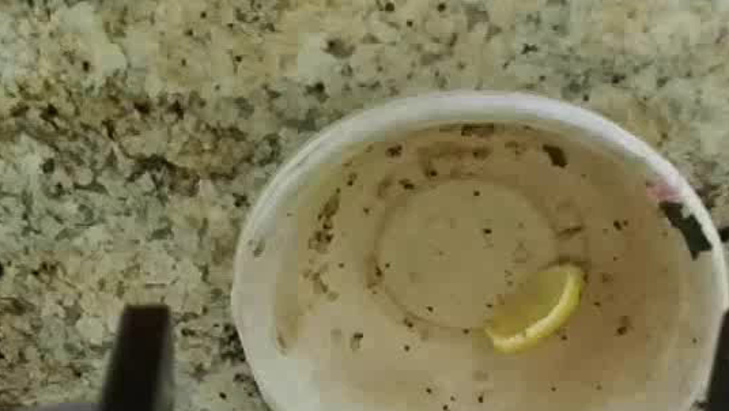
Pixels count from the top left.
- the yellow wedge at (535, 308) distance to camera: 18.8 inches
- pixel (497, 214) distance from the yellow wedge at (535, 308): 1.9 inches
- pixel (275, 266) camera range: 17.4 inches
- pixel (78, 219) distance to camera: 20.0 inches
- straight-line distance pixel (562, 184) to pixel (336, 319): 4.9 inches
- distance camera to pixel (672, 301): 17.4 inches
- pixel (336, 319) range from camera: 19.4 inches
